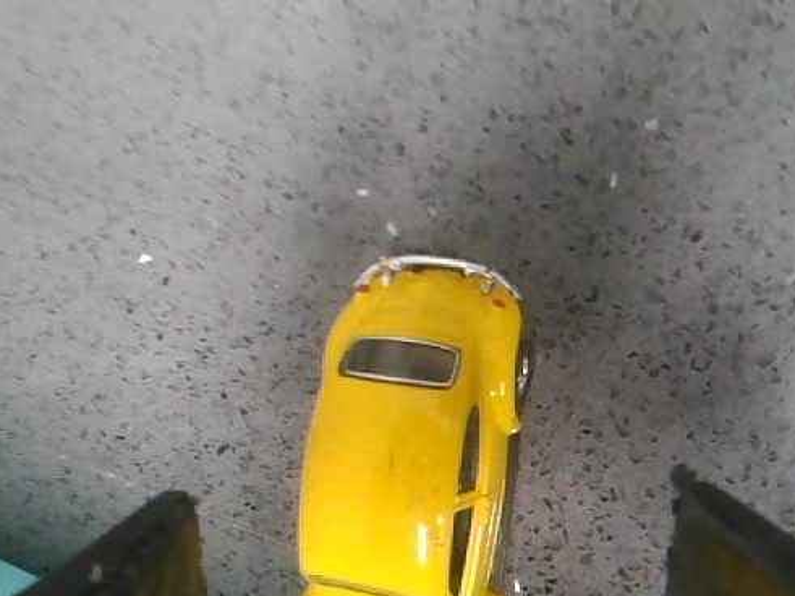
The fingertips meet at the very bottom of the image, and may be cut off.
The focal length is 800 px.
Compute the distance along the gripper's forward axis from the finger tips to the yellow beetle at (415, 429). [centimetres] About 4.0 cm
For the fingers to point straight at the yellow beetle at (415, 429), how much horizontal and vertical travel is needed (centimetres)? Left 0.2 cm and up 0.5 cm
